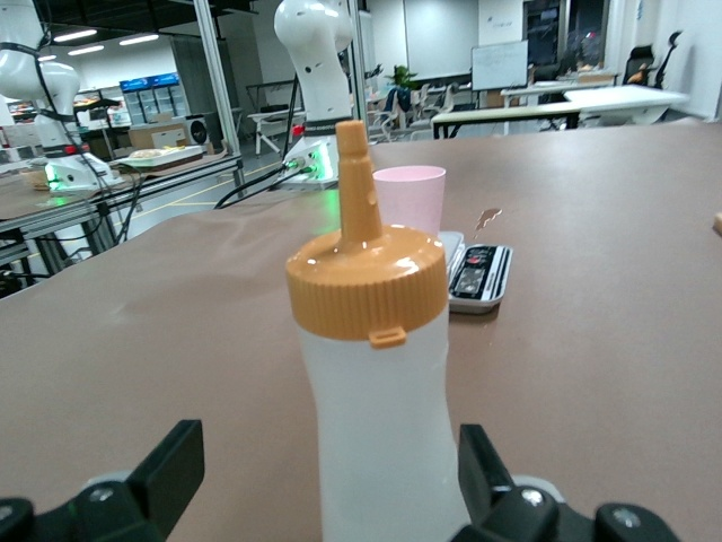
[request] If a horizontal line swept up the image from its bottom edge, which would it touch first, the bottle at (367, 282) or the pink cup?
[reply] the bottle
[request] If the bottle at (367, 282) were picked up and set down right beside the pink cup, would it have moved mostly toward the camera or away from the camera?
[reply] away from the camera
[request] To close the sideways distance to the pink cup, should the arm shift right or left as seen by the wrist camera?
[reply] right
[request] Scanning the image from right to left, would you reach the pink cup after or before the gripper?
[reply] before
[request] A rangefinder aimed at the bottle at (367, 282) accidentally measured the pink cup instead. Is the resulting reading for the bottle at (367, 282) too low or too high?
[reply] too high
